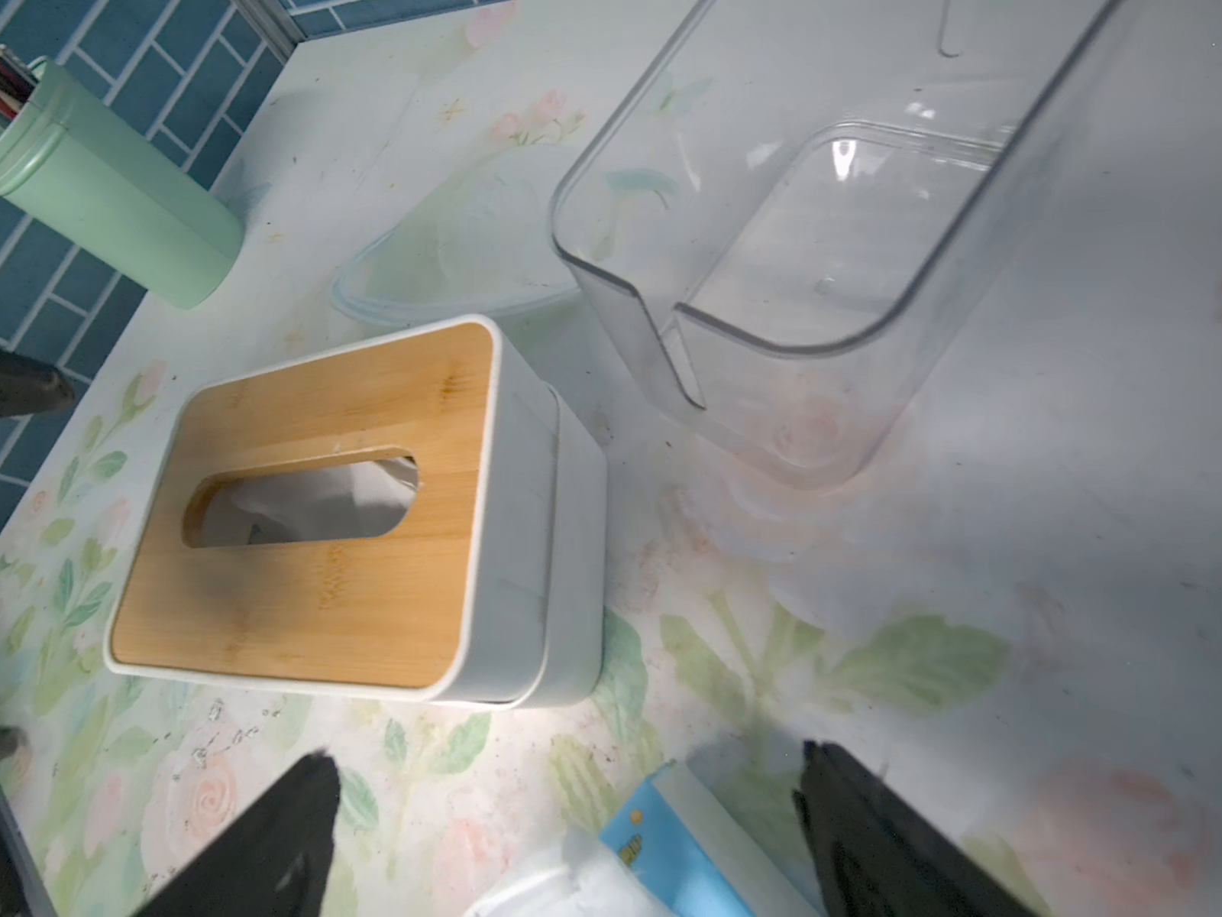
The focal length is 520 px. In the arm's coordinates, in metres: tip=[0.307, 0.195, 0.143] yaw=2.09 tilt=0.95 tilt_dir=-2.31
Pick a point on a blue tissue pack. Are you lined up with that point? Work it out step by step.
Blue tissue pack: at (676, 861)
Going straight down, the gripper lands at: (689, 745)
Gap right in the picture ≈ 0.007 m (as if seen from straight overhead; perspective puts the point's pixel left of the landing spot)
Gap up in the picture ≈ -0.025 m
Picture right, in the arm's axes = (cos(yaw), sin(yaw)) = (cos(2.09), sin(2.09)) = (-0.496, 0.868)
Picture up, in the arm's axes = (-sin(yaw), cos(yaw)) = (-0.868, -0.496)
Move = gap right × picture right + gap up × picture up = 0.007 × (-0.496, 0.868) + (-0.025) × (-0.868, -0.496) = (0.018, 0.018) m
Target = tip + move = (0.307, 0.195) + (0.018, 0.018) = (0.325, 0.213) m
Distance to move = √(0.018² + 0.018²) = 0.025 m
Lined up (within 0.02 m)? 0.025 ≥ 0.02, so no
